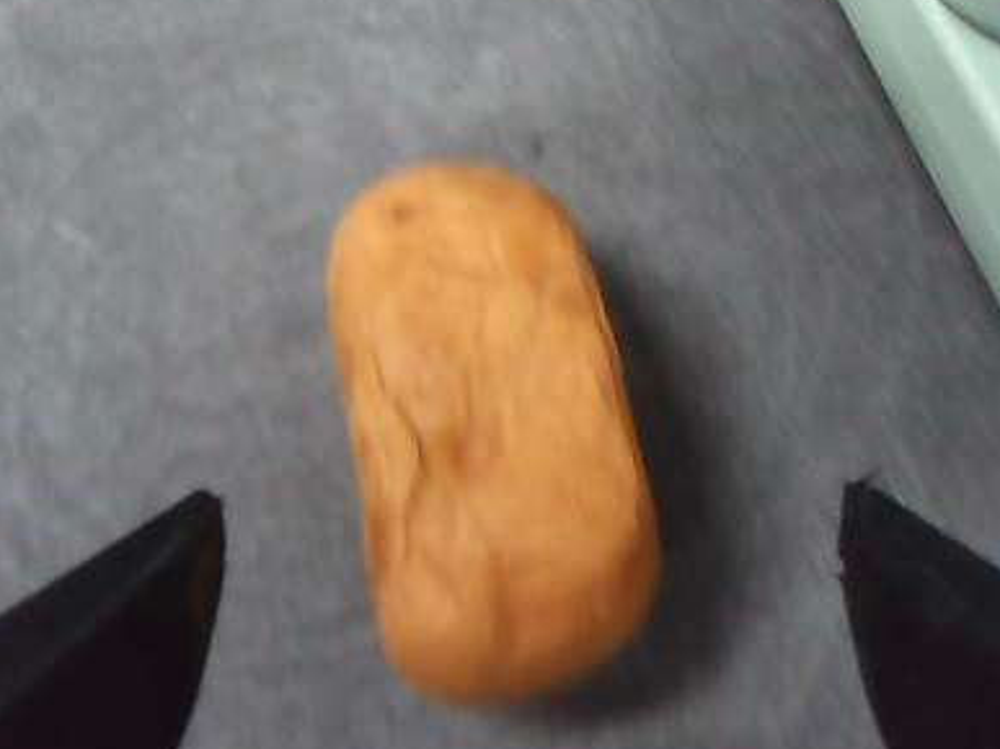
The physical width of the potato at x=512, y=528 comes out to 0.043 metres.
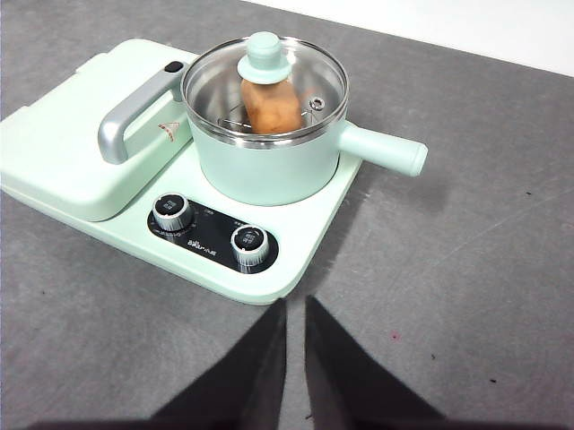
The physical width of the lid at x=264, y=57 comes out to 0.102 metres.
